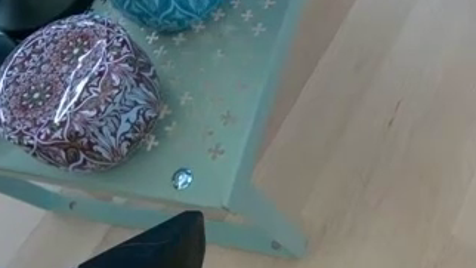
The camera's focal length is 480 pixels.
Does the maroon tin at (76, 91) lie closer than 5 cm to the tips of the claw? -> No
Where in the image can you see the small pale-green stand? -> (249, 71)
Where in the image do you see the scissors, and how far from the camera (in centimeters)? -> Not in this picture
